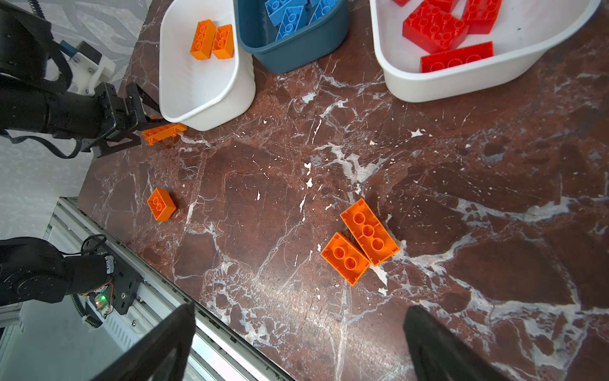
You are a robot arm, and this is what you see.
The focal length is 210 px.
Q: A crop window is centered on the orange brick @ <377, 243>. To re-center it on the blue brick @ <278, 12>, which way should it slide, right or left?
A: Left
Q: If the orange brick @ <377, 243> slid steadily leftward across the picture while the blue brick @ <278, 12> stayed put, would their side-to-side gap shrink at first?
A: Yes
Q: Does the blue brick @ <278, 12> fail to be farther from the camera than the orange brick @ <377, 243>?
A: No
Q: Should a person facing the camera turn right to look at the white tub @ <533, 24>?
A: No
Q: After spinning the image a half circle, would the white tub @ <533, 24> lie left or right of centre?
A: Left
